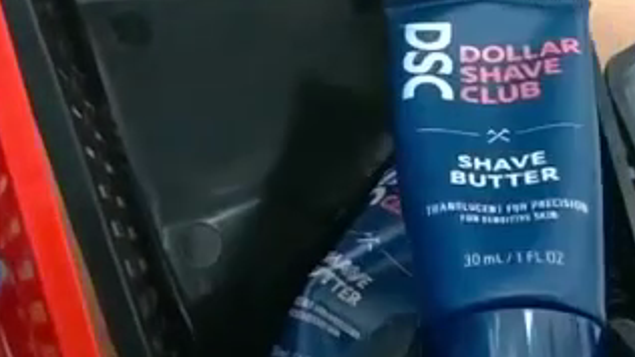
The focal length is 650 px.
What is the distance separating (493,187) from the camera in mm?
97

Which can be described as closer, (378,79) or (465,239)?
(465,239)

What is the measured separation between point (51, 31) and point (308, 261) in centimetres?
7.8

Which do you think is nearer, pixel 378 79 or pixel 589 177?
pixel 589 177

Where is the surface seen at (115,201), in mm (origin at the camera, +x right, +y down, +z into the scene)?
(-38, 5, 138)

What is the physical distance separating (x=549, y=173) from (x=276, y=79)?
0.312 feet

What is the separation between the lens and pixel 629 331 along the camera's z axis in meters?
0.089

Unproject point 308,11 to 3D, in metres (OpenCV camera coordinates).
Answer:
(-0.001, -0.044, 0.180)

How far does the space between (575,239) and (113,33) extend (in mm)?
119

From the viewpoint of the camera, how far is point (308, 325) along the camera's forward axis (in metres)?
0.144

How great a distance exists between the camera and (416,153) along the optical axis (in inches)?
4.09

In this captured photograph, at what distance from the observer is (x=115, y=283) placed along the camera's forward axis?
0.106m

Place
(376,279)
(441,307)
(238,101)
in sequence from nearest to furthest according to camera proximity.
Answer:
(441,307), (376,279), (238,101)

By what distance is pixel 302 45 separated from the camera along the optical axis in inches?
7.04

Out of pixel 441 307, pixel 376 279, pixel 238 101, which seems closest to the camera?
pixel 441 307

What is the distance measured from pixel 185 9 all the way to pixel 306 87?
0.034 m

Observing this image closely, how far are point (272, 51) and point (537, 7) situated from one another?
8.5cm

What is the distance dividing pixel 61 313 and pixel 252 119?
0.083 m

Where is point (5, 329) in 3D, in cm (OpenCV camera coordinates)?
(-6.3, 3.2, 14.7)

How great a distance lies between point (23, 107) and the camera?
0.103 m

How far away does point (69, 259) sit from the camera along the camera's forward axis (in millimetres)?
101

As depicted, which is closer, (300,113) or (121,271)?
(121,271)

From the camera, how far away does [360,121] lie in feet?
0.594
